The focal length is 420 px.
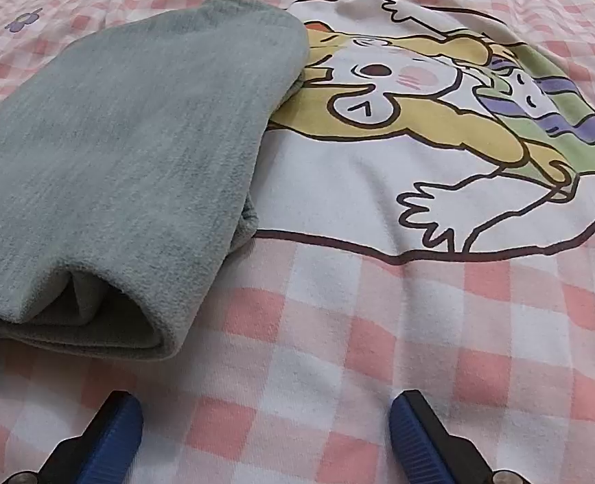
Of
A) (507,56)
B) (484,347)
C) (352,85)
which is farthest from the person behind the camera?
(507,56)

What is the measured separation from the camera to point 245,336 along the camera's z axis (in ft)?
0.38

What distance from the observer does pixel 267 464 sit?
0.309 ft

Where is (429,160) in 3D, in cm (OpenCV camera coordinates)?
(5.3, -3.3, 16.2)

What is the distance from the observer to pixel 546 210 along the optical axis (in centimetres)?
14.5

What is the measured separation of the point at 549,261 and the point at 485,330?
41mm

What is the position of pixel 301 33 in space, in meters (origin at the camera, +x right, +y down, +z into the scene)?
(0.003, -0.105, 0.194)

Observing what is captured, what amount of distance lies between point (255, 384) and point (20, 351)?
8.1 centimetres

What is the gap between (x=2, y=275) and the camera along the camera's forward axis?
0.10 metres

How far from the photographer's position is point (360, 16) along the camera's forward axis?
300 mm

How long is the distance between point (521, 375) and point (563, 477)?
33 millimetres

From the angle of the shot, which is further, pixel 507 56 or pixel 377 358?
pixel 507 56

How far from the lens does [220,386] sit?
108mm

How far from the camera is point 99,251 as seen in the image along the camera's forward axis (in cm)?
8.0

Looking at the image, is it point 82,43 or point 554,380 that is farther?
point 82,43

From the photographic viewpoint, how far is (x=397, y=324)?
0.12 meters

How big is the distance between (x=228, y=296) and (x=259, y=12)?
6.25 inches

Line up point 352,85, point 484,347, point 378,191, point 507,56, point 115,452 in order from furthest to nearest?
point 507,56 → point 352,85 → point 378,191 → point 484,347 → point 115,452

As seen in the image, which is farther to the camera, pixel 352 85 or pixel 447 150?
pixel 352 85

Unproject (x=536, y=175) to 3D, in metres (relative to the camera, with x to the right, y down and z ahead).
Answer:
(0.102, -0.031, 0.159)

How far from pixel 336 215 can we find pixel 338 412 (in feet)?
0.22

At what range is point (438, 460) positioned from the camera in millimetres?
79

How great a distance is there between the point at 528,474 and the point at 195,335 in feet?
0.34
